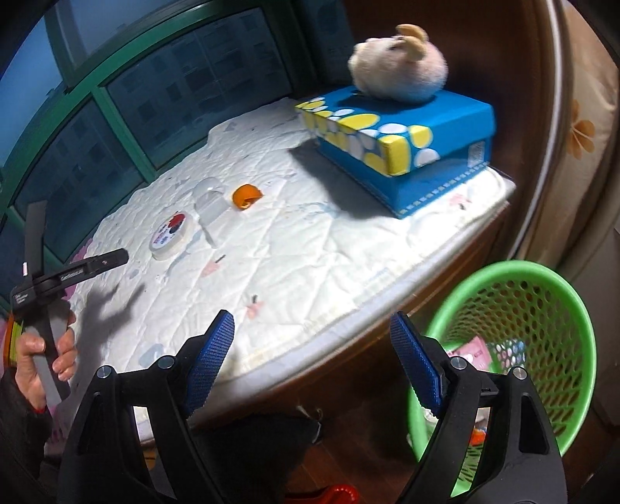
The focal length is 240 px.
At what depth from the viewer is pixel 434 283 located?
0.704 feet

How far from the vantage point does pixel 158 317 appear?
0.796 feet

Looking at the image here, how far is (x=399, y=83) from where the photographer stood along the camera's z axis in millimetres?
170

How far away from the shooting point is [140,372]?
61mm

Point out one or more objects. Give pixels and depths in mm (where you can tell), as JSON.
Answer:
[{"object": "dome lid", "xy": [209, 192], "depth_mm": 349}, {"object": "green mesh basket", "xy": [543, 295]}, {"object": "tub", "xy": [171, 235], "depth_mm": 320}, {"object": "pink wrapper", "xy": [475, 355], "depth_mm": 301}, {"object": "peel", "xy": [246, 197], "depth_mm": 314}]

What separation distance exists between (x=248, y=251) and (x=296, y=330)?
0.12m

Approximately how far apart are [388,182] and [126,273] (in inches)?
17.31

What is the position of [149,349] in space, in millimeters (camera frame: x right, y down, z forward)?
(-189, 116, 213)

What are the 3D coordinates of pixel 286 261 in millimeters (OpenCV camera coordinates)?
(-25, 11, 235)

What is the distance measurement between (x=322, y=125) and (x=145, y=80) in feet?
2.23

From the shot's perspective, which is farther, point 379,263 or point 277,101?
point 277,101

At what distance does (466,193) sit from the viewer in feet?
0.70

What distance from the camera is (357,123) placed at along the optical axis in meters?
0.20

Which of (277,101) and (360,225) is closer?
(360,225)

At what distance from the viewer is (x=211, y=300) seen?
234 millimetres

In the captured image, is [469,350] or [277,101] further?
[277,101]

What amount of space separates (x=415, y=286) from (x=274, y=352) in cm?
13.0

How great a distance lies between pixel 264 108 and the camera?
649 mm
